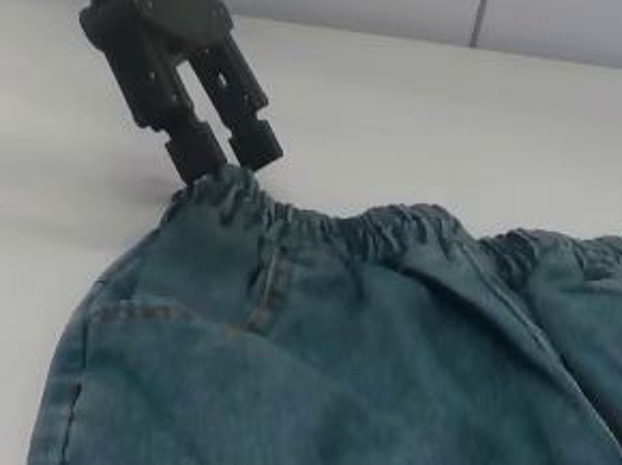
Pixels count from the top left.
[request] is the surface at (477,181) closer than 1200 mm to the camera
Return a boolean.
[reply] True
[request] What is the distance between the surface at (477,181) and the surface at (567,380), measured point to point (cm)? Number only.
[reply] 21.0
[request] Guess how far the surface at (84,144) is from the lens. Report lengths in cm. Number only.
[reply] 61.6
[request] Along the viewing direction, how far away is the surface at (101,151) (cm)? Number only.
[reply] 61.1
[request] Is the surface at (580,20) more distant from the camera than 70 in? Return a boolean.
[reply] False
